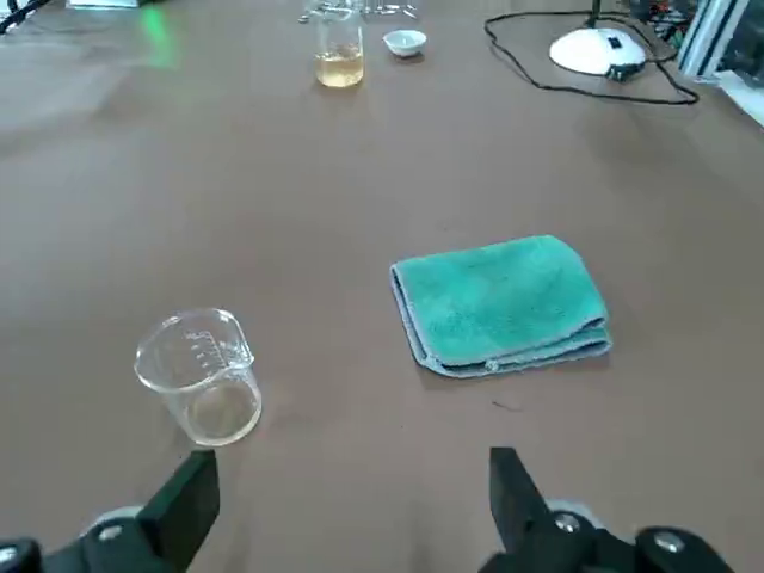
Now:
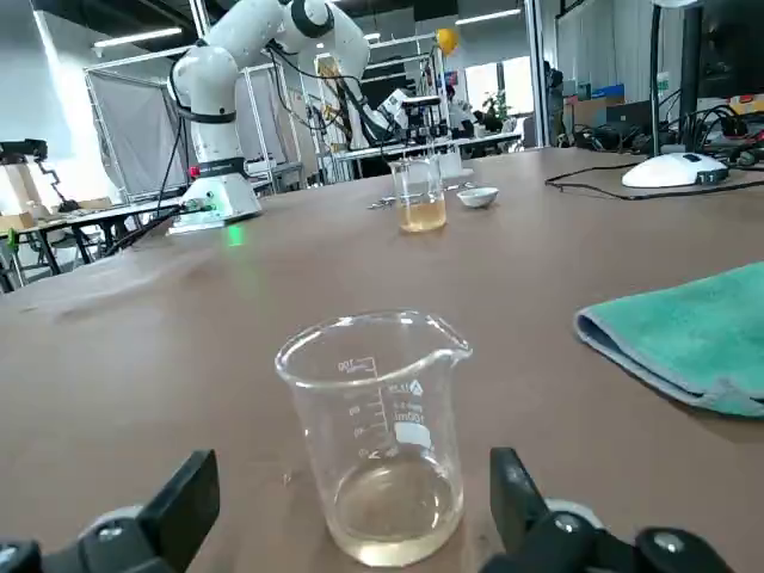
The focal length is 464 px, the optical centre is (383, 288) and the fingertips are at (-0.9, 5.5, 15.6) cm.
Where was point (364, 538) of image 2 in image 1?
[207, 433]
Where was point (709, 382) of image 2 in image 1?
[441, 346]
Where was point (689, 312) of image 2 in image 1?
[464, 280]
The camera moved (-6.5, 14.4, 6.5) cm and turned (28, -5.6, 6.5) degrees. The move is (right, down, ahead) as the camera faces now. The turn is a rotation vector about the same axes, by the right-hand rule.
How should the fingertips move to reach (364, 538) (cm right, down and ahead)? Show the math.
Match in image 1: (207, 433)
Lens distortion: small
With the camera's turn undone = (207, 433) rotated by (-28, 5.6, -6.5) degrees = (243, 771)
Parallax in y = 771 - 538 = 233 px
Pixels from centre = 771 - 288 = 483 px
Depth = (focal length * move down - pixels from centre * move ahead) / parallax = (464 * 14.4 - 483 * 6.5) / 233 = (6681.6 - 3139.5) / 233 = 3542.1 / 233 = 15.2 cm
Right of the camera = (x - centre x) * depth / focal length = (364 - 383) * 15.2 / 464 = -0.6 cm
Down from the camera = (y - centre y) * depth / focal length = (538 - 288) * 15.2 / 464 = 8.2 cm
From the fingertips = (right, down, depth) - fingertips = (-0.6, 8.2, 15.2) - (-0.9, 5.5, 15.6) = (0.3, 2.7, -0.4) cm
Between the fingers? no
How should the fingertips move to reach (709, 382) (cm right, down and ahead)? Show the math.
Match in image 1: (441, 346)
Lens distortion: small
With the camera's turn undone = (441, 346) rotated by (-28, 5.6, -6.5) degrees = (529, 606)
Parallax in y = 606 - 382 = 224 px
Pixels from centre = 606 - 288 = 318 px
Depth = (focal length * move down - pixels from centre * move ahead) / parallax = (464 * 14.4 - 318 * 6.5) / 224 = (6681.6 - 2067) / 224 = 4614.6 / 224 = 20.6 cm
Right of the camera = (x - centre x) * depth / focal length = (709 - 383) * 20.6 / 464 = 14.5 cm
Down from the camera = (y - centre y) * depth / focal length = (382 - 288) * 20.6 / 464 = 4.2 cm
From the fingertips = (right, down, depth) - fingertips = (14.5, 4.2, 20.6) - (-0.9, 5.5, 15.6) = (15.4, -1.3, 5.0) cm
Between the fingers? no
